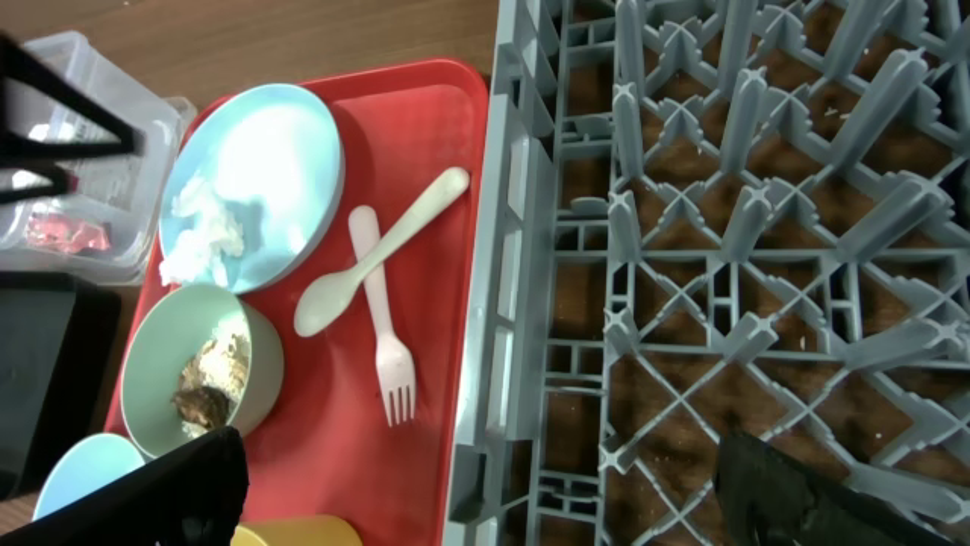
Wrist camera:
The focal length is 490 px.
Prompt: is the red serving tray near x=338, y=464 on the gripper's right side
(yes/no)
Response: No.

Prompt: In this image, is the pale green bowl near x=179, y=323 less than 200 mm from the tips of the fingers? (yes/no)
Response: No.

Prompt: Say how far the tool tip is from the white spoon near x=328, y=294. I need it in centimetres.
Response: 25.3 cm.

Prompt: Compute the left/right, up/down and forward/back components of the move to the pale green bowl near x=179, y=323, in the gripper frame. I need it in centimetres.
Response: Left: 22.4 cm / down: 11.4 cm / forward: 23.9 cm.

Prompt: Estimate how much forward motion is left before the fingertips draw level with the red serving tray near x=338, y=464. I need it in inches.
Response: 6.5 in.

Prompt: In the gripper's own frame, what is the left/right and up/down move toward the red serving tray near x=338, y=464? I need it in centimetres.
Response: Left: 9.3 cm / down: 17.6 cm.

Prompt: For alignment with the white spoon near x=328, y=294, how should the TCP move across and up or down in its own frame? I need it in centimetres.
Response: Left: 10.2 cm / down: 7.8 cm.

